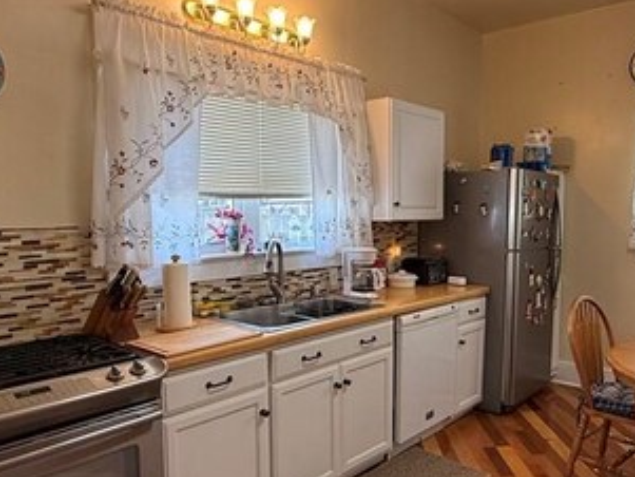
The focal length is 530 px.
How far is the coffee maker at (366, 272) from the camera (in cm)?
317.0
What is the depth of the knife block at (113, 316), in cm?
202.5
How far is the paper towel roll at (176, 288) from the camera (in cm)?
224.8
